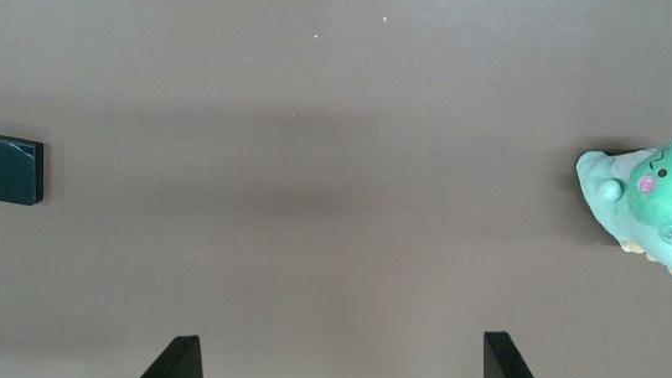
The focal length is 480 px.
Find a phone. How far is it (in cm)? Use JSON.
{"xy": [11, 170], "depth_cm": 60.1}
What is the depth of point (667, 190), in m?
0.427
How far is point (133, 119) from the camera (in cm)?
59.6
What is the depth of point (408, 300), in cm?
64.2
